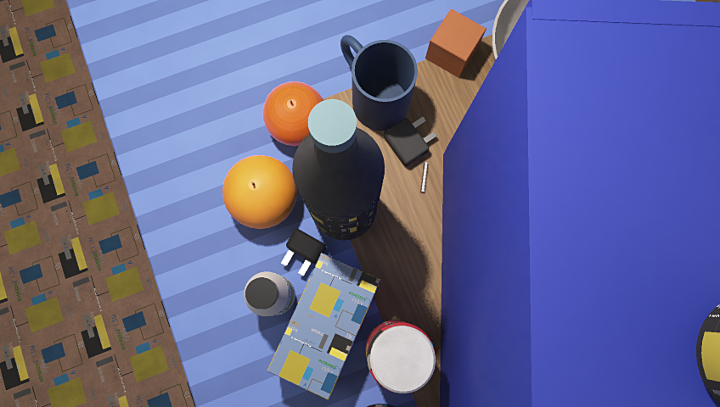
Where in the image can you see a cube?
(454,42)

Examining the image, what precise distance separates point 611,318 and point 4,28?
1851 mm

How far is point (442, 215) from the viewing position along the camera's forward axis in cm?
63.5

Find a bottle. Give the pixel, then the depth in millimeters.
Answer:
(339, 171), 403 millimeters

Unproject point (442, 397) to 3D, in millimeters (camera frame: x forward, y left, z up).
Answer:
(581, -87, -203)

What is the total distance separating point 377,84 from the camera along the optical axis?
66.2 cm

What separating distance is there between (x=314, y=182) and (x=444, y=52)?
29.0 cm

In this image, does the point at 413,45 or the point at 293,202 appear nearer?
the point at 293,202

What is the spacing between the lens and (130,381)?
56.60 inches

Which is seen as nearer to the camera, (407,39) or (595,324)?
(595,324)

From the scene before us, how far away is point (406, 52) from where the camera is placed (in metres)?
0.576

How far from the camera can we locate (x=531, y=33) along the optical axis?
0.328 meters

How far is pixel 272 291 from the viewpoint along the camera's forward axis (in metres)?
0.528

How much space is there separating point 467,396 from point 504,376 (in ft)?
0.400

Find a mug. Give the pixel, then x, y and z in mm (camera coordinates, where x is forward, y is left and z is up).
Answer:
(380, 80), at (663, -25, 147)

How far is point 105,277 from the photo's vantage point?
1486 mm

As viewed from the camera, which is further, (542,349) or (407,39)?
(407,39)

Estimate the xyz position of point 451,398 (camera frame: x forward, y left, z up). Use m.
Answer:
(0.530, -0.087, -0.186)

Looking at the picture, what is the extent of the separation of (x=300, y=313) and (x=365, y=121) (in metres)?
0.232

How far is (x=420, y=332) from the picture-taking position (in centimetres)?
49.2
